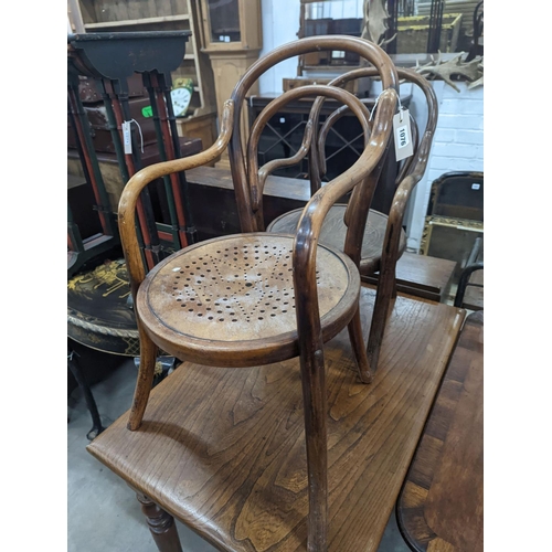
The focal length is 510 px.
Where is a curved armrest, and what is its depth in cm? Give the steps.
Position in the image: (154, 174)
Opposite edges: (123, 250), (231, 99)
Size in pixels = sqrt((231 - 123)^2 + (250 - 99)^2) = 186 px
True size: about 27.4 cm
Distance = focal length * true size / size in pixels = 510 * 27.4 / 186 = 75.1 cm
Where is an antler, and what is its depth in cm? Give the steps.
Position in the image: (454, 70)
Opposite edges: (415, 67), (481, 72)
Size in pixels = sqrt((481 - 415)^2 + (72 - 67)^2) = 66 px
True size: about 22.2 cm
Distance = focal length * true size / size in pixels = 510 * 22.2 / 66 = 171.5 cm
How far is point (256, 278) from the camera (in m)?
0.80
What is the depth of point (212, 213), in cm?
162.0
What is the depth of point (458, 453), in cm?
86.3
